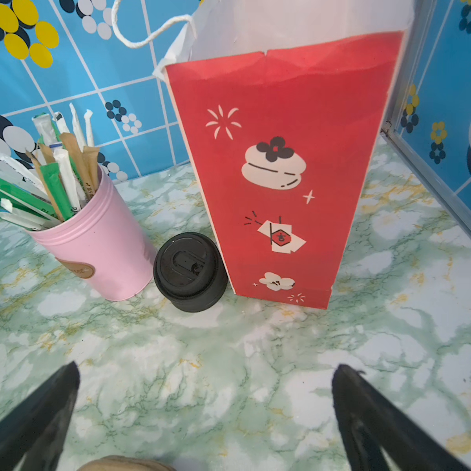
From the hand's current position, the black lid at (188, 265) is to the left.
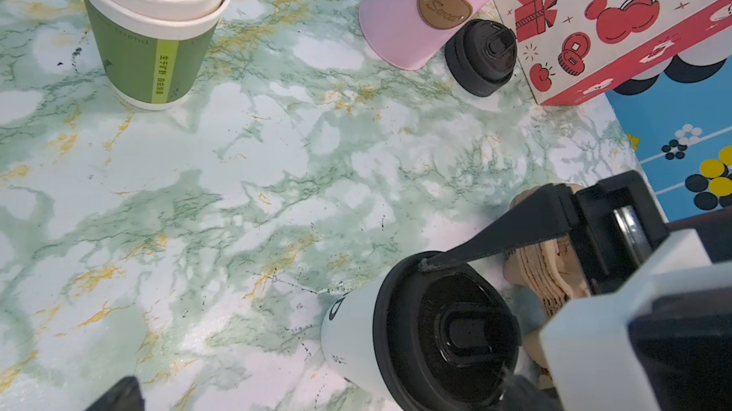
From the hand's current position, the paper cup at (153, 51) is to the left.
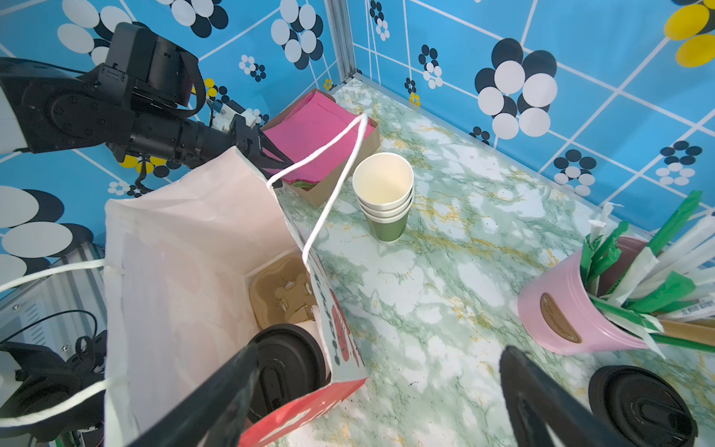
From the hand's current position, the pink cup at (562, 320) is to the right.
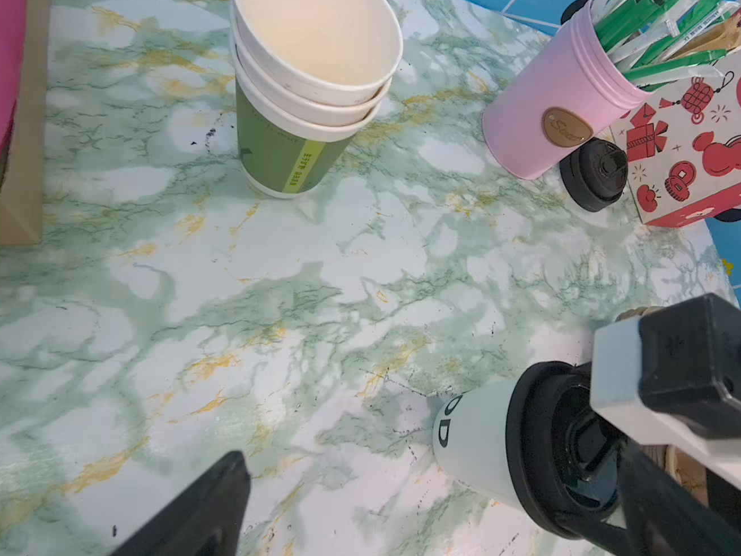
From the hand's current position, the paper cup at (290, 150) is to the left.
